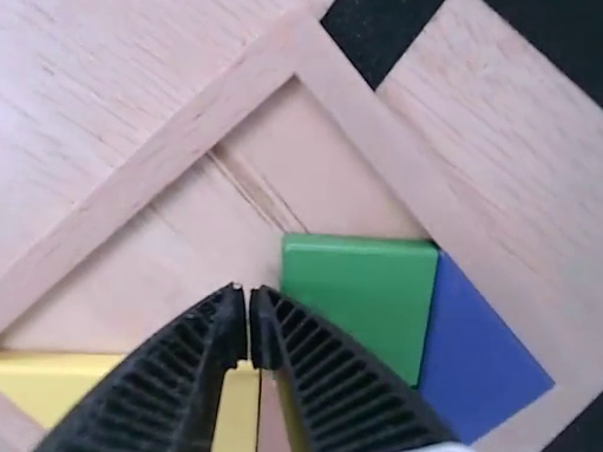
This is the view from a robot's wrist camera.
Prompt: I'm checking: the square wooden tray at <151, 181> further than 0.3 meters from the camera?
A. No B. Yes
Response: A

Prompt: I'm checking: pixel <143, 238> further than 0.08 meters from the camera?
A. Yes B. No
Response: A

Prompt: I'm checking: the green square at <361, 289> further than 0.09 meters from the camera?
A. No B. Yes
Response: B

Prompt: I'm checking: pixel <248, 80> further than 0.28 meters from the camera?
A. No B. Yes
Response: A

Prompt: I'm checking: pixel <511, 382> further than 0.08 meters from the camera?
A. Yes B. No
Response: A

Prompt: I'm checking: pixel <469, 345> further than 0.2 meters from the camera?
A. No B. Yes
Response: A

